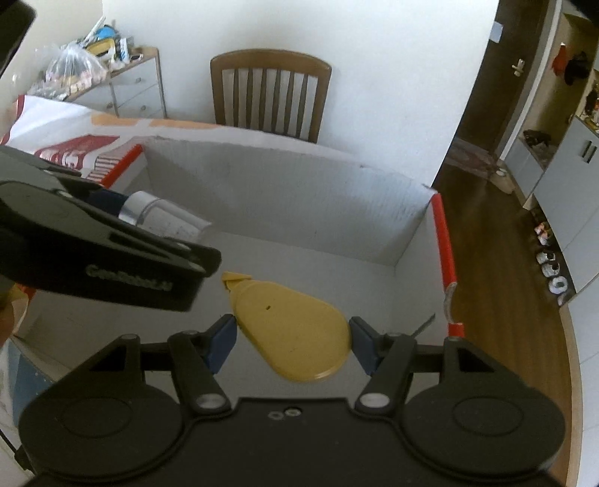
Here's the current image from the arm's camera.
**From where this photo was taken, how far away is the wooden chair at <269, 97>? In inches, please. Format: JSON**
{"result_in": 38.8}

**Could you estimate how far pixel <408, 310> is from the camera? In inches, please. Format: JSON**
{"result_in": 8.6}

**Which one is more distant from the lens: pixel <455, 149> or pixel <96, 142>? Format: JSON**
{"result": "pixel <455, 149>"}

